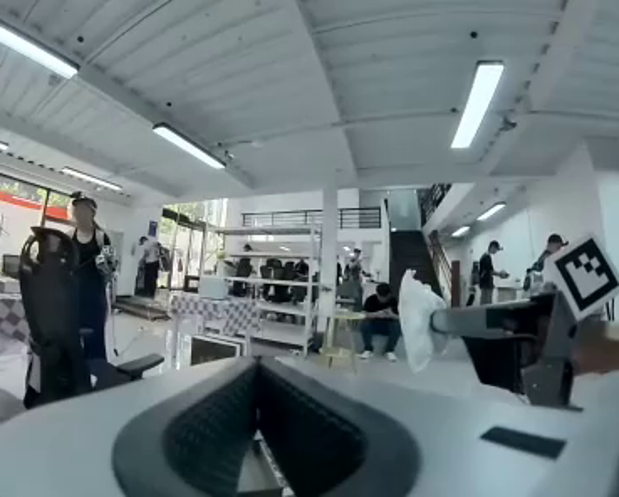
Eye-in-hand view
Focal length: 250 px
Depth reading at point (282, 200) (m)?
about 5.2 metres
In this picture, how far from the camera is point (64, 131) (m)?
about 2.3 metres
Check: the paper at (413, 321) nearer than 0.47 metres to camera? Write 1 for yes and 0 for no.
1
